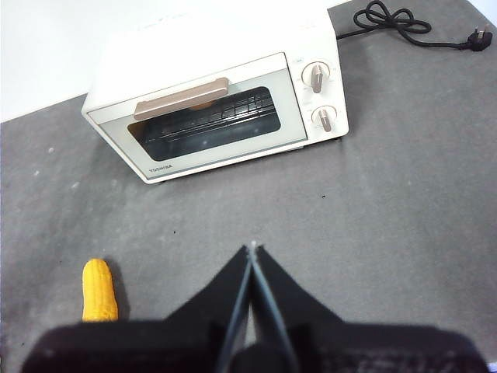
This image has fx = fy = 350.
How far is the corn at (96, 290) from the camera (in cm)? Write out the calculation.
Real span ≈ 4.1 cm
Edges: (83, 290), (112, 290)
Apparent span = 112 - 83 = 29 px
Depth = focal length × real span / apparent span = 350 × 4.1 / 29 = 49.5 cm
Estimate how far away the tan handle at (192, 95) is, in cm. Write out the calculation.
Real span ≈ 12.9 cm
Edges: (134, 113), (227, 85)
Apparent span = √((227 - 134)² + (113 - 85)²) = 97 px
Depth = focal length × real span / apparent span = 350 × 12.9 / 97 = 46.5 cm
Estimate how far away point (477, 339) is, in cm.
36.9
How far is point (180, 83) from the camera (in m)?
0.458
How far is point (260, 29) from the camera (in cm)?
46.9
